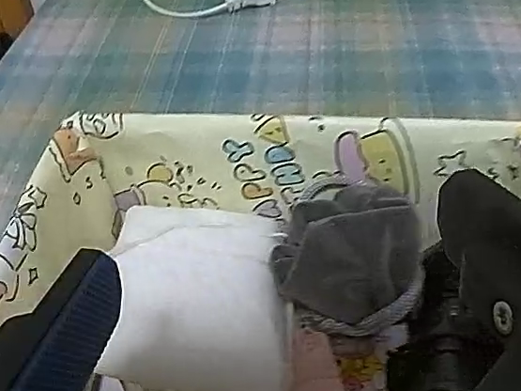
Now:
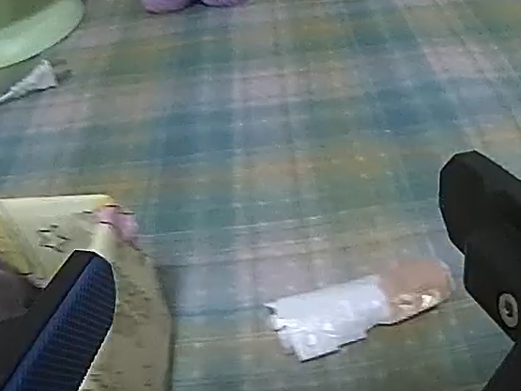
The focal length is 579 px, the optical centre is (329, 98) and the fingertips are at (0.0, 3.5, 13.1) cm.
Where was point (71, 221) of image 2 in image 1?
[483, 149]
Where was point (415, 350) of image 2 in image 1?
out of view
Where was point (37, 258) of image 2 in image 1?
[417, 186]
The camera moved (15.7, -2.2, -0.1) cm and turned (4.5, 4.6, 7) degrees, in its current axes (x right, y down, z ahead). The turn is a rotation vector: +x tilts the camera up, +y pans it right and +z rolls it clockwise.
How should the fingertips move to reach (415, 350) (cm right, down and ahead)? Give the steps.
In image 1: out of view, so can't triangulate
Depth by eye ≈ 26.8 cm
Right of the camera ≈ 4.3 cm
Down from the camera ≈ 12.6 cm
Offset = (right, down, depth) − fingertips = (4.3, 12.6, 26.8) − (0.0, 3.5, 13.1) = (4.3, 9.1, 13.7) cm
Would the fingertips close on that exact spot? no
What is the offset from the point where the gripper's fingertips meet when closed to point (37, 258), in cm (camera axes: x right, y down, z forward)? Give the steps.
In image 1: (417, 186)
Lens distortion: too large to triangulate
Depth by eye ≈ 23.5 cm
Right of the camera ≈ -13.4 cm
Down from the camera ≈ 7.3 cm
Offset = (right, down, depth) − fingertips = (-13.4, 7.3, 23.5) − (0.0, 3.5, 13.1) = (-13.4, 3.8, 10.4) cm
Would the fingertips close on that exact spot? no
